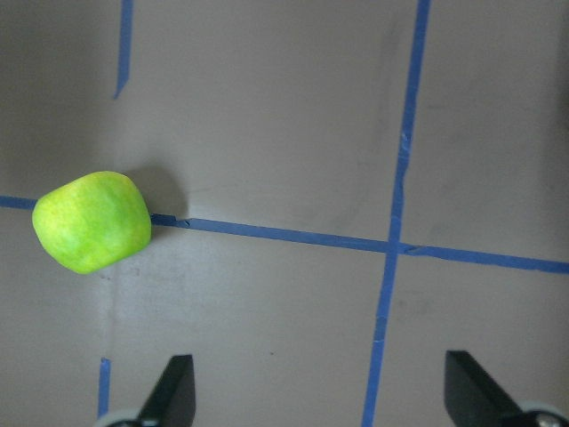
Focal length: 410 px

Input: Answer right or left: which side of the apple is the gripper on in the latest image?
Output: Right.
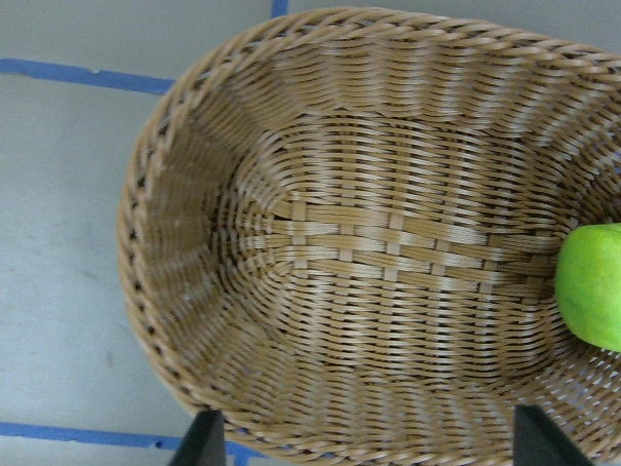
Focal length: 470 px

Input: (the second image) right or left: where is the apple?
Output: Right.
